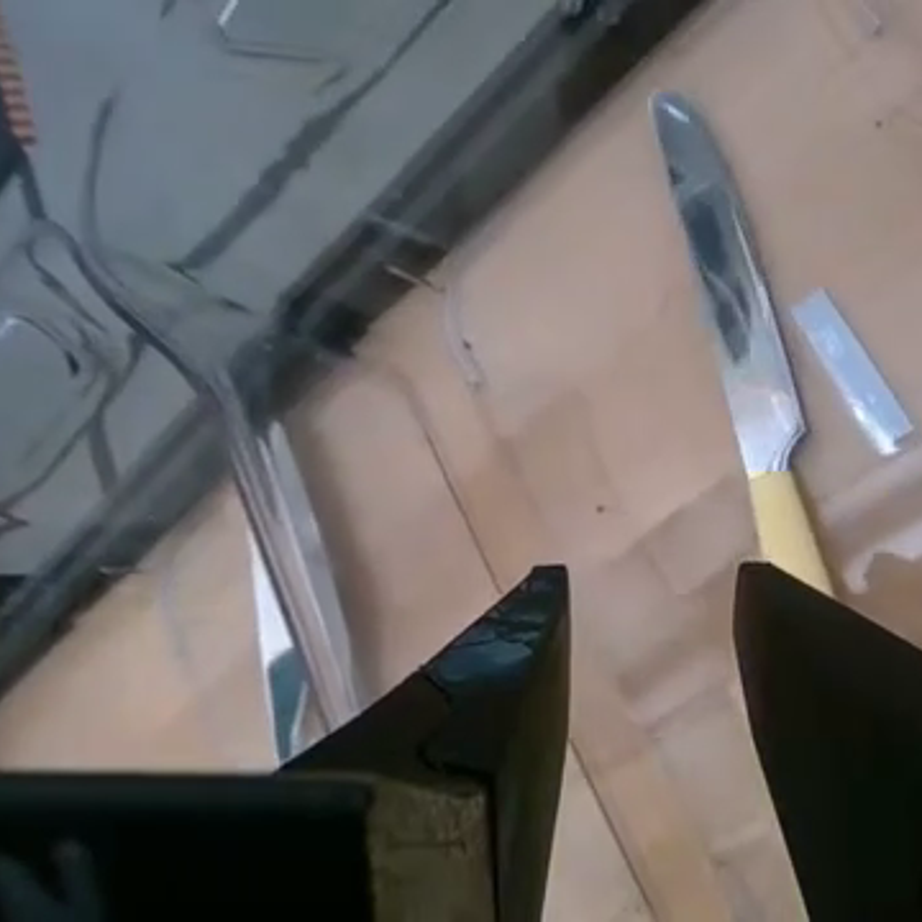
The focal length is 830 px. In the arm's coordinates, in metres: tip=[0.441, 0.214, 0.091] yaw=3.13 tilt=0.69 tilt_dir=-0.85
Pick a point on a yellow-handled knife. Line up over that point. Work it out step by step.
Yellow-handled knife: pixel (756, 375)
Going straight down, the gripper lands at: (815, 604)
Error right in the picture ≈ -0.011 m
Error up in the picture ≈ 0.055 m
Picture right, in the arm's axes = (cos(yaw), sin(yaw)) = (cos(3.13), sin(3.13)) = (-1.000, 0.012)
Picture up, in the arm's axes = (-sin(yaw), cos(yaw)) = (-0.012, -1.000)
Move = error right × picture right + error up × picture up = -0.011 × (-1.000, 0.012) + 0.055 × (-0.012, -1.000) = (0.010, -0.055) m
New position = tip + move = (0.441, 0.214) + (0.010, -0.055) = (0.451, 0.159) m
Distance to move = √(0.010² + (-0.055)²) = 0.056 m
Lined up before the move (within 0.02 m)? 0.056 ≥ 0.02, so no
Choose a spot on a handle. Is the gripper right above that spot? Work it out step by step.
Handle: pixel (784, 528)
Going straight down, the gripper lands at: (815, 604)
Error right in the picture ≈ -0.005 m
Error up in the picture ≈ 0.017 m
Picture right, in the arm's axes = (cos(yaw), sin(yaw)) = (cos(3.13), sin(3.13)) = (-1.000, 0.012)
Picture up, in the arm's axes = (-sin(yaw), cos(yaw)) = (-0.012, -1.000)
Move = error right × picture right + error up × picture up = -0.005 × (-1.000, 0.012) + 0.017 × (-0.012, -1.000) = (0.005, -0.017) m
New position = tip + move = (0.441, 0.214) + (0.005, -0.017) = (0.446, 0.197) m
Distance to move = √(0.005² + (-0.017)²) = 0.018 m
Lined up (within 0.02 m)? 0.018 < 0.02, so yes
